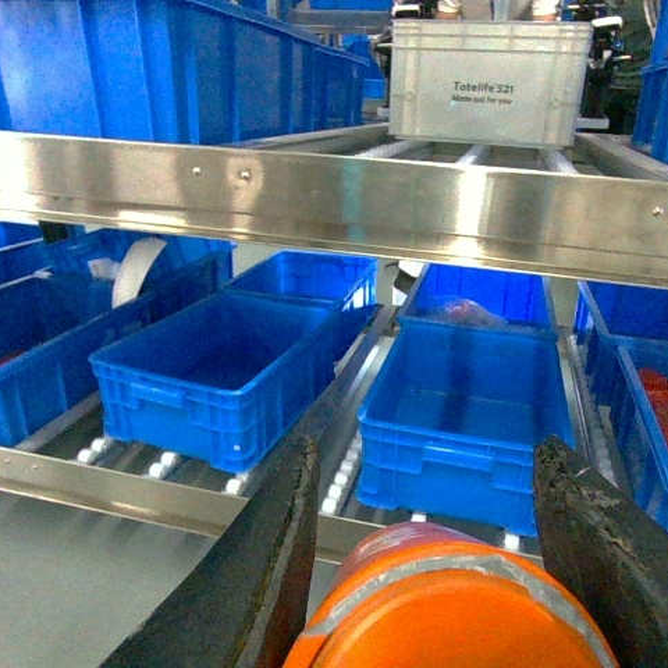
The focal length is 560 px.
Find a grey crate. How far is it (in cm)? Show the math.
Location: (472, 82)
Edges: (391, 79), (582, 85)
Apparent size = √((582 − 391)² + (85 − 79)²) = 191 px
Real size ≈ 36.8 cm
Depth = focal length × real size / apparent size = 560 × 36.8 / 191 = 107.9 cm
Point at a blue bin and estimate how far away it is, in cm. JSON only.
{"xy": [457, 411], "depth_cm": 117.6}
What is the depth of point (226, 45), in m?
0.67
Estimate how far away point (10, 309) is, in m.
1.32
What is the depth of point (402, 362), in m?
1.15
